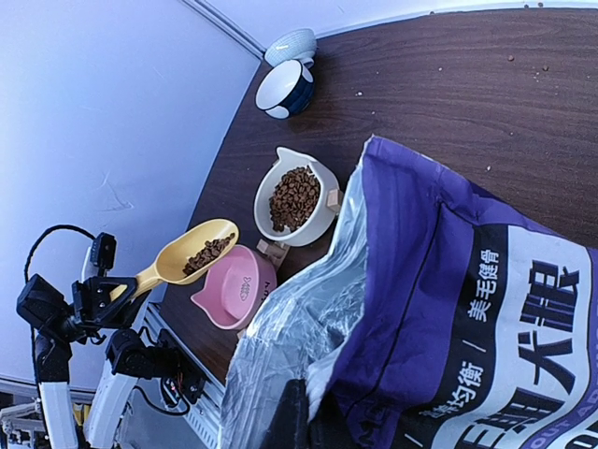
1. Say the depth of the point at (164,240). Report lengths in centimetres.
That's 72.0 cm.
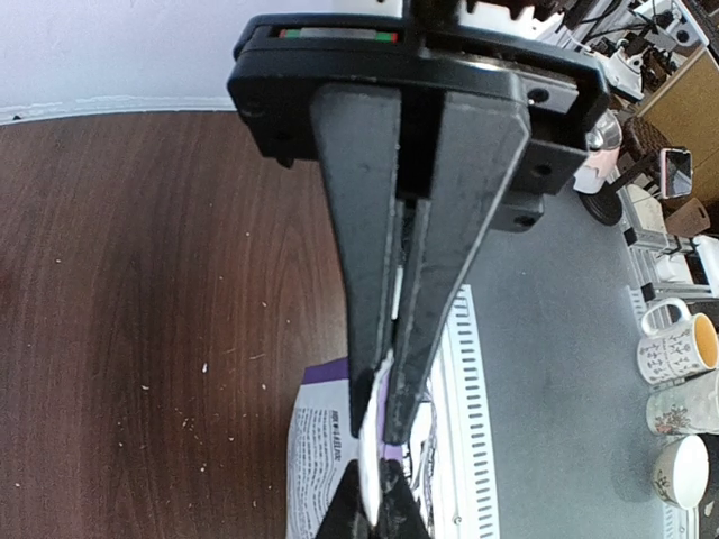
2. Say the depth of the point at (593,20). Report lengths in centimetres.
That's 39.1 cm.
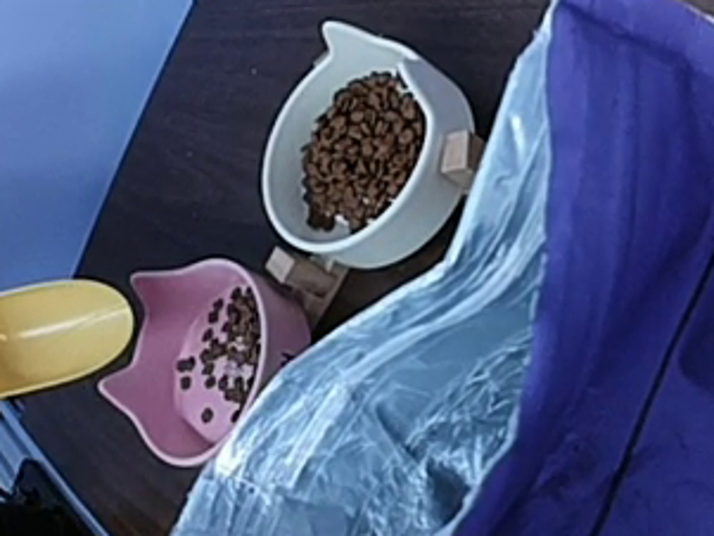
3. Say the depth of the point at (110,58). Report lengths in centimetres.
That's 74.4 cm.
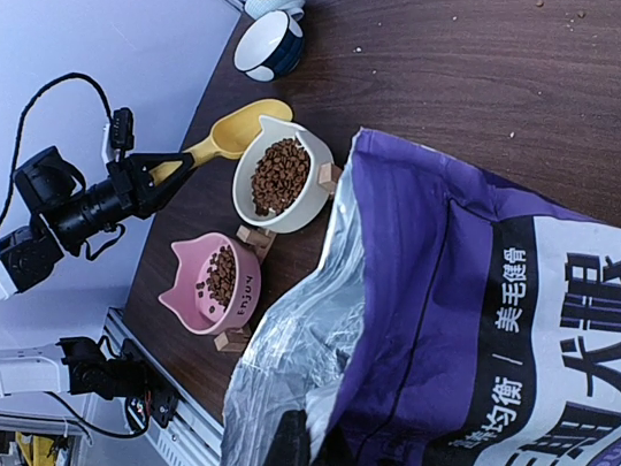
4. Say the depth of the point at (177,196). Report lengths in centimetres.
That's 66.6 cm.
